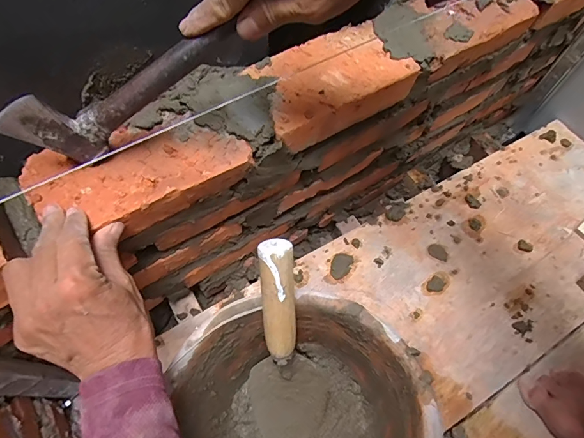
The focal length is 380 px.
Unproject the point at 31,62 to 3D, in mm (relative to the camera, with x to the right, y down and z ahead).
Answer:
(-199, -120, 293)

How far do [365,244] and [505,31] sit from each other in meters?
0.343

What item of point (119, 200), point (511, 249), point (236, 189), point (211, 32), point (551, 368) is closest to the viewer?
point (211, 32)

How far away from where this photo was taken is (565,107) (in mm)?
762

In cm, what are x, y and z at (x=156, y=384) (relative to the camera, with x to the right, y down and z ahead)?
(-9.9, 12.1, 28.0)

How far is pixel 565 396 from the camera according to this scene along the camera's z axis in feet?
1.664

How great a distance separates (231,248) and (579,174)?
0.649 meters

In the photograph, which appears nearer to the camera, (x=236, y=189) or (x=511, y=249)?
(x=236, y=189)

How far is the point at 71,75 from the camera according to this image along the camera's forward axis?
0.320 metres

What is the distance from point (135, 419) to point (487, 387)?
469mm

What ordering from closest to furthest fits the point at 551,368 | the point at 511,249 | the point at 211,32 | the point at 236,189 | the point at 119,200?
1. the point at 211,32
2. the point at 119,200
3. the point at 236,189
4. the point at 551,368
5. the point at 511,249

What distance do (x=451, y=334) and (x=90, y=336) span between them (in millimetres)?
481

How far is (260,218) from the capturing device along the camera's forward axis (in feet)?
1.664

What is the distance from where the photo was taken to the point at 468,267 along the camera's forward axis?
0.606 m

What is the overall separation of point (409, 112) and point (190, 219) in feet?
1.043

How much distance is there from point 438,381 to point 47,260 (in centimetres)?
49.5

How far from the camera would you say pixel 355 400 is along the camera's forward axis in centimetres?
45.6

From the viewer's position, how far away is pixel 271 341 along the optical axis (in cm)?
37.8

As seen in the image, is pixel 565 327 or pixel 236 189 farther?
pixel 565 327

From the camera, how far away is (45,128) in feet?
0.955

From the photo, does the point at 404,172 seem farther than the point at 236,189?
Yes

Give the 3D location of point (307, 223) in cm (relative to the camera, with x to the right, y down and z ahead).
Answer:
(2.4, 0.8, 61.7)

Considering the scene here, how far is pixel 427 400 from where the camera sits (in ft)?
1.160
